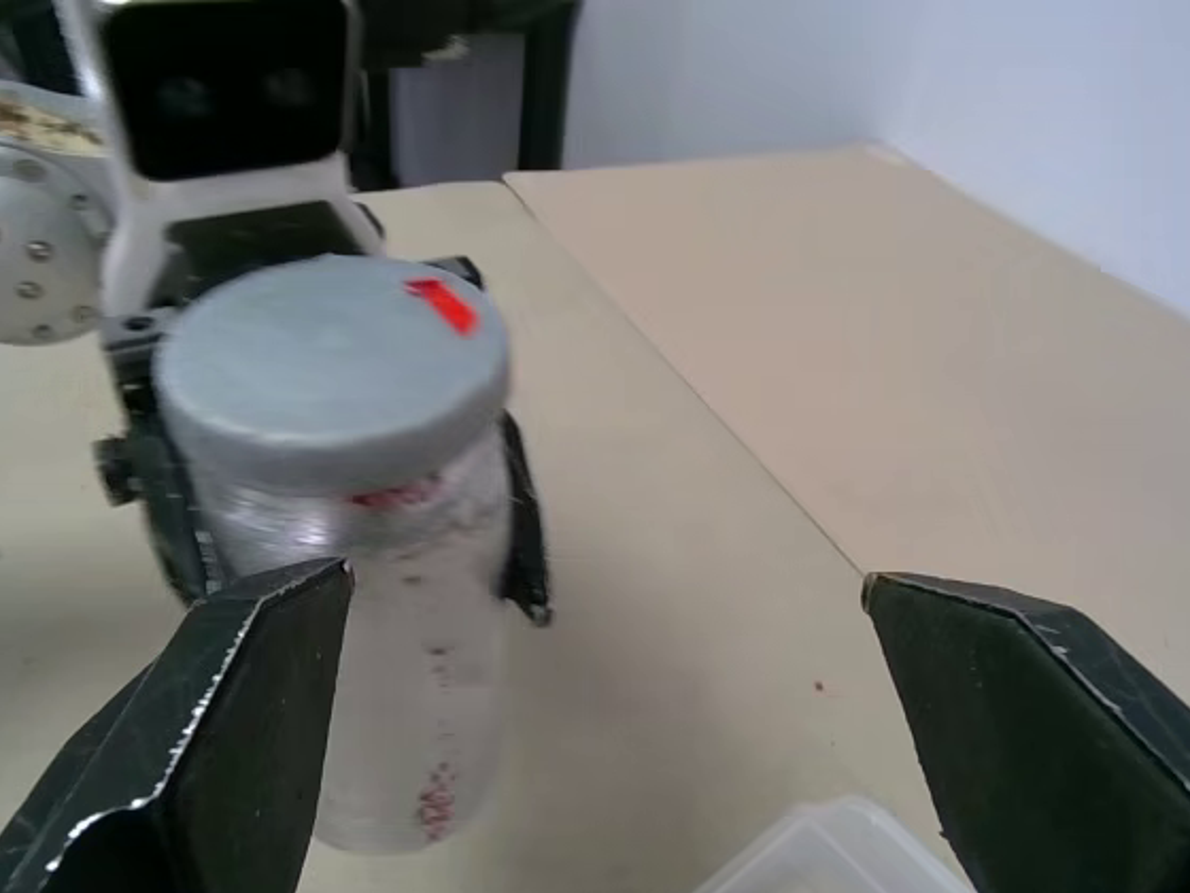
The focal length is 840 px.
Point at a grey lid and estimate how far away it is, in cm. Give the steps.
Position in the image: (309, 377)
Edge pixels: (156, 375), (506, 375)
Span in the image = 506 - 156 = 350 px
Real span ~ 4.6 cm
Depth = focal length * real span / span in the image = 840 * 4.6 / 350 = 11.0 cm
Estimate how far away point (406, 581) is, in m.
0.119
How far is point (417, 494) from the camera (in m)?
0.110
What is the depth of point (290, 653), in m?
0.082
